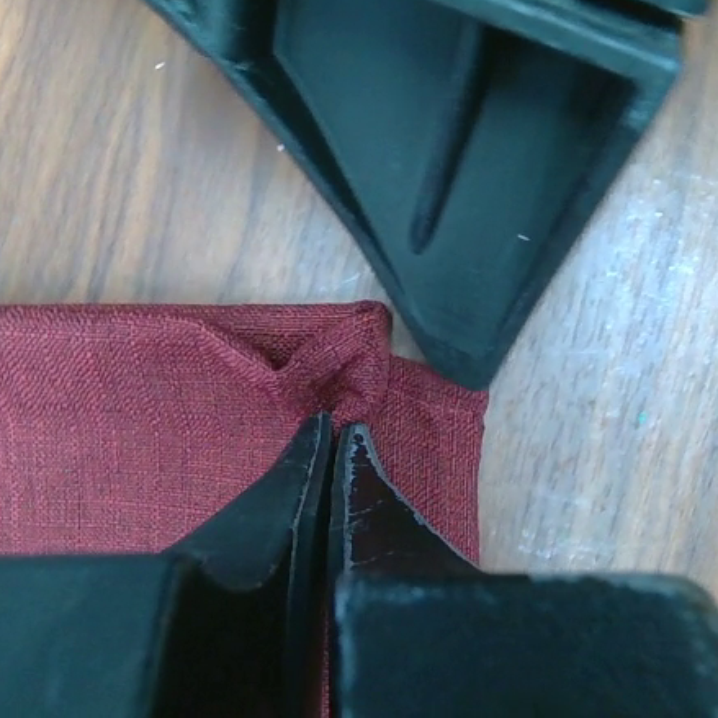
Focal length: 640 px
What depth would a depth sensor at the camera report for the cloth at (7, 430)? Roughly is fine. Write numbers in words.
Answer: sixteen centimetres
So is the cloth left of the fingers, or right of them?
Answer: left
